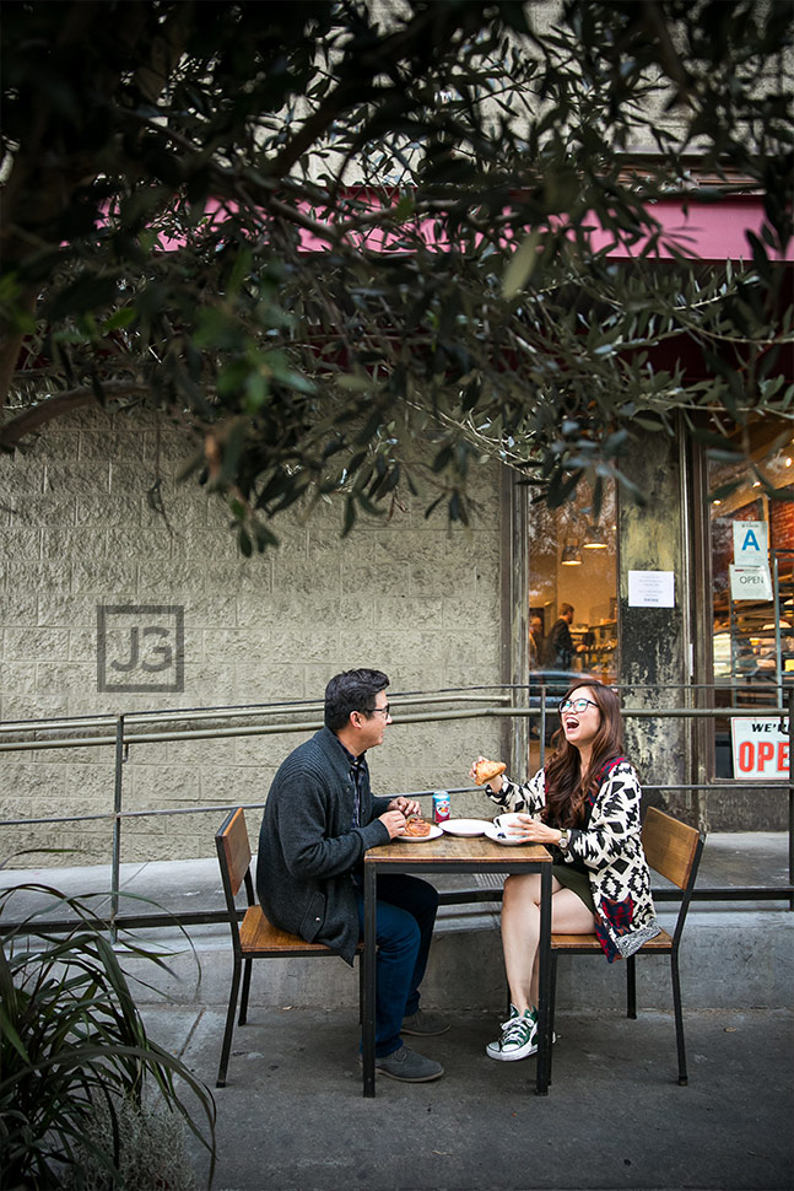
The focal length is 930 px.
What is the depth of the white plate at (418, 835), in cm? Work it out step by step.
Endpoints: (398, 835), (443, 835)
Physical span ≈ 16.8 cm
Span in pixels = 443 - 398 = 45 px
Depth = focal length * physical span / span in pixels = 930 * 16.8 / 45 = 347.2 cm
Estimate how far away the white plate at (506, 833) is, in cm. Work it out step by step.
Endpoints: (484, 834), (529, 843)
Physical span ≈ 17.4 cm
Span in pixels = sqrt((529 - 484)^2 + (843 - 834)^2) = 46 px
Depth = focal length * physical span / span in pixels = 930 * 17.4 / 46 = 351.8 cm
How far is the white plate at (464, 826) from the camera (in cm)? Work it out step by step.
Endpoints: (439, 824), (490, 826)
Physical span ≈ 20.7 cm
Span in pixels = sqrt((490 - 439)^2 + (826 - 824)^2) = 51 px
Depth = focal length * physical span / span in pixels = 930 * 20.7 / 51 = 377.5 cm
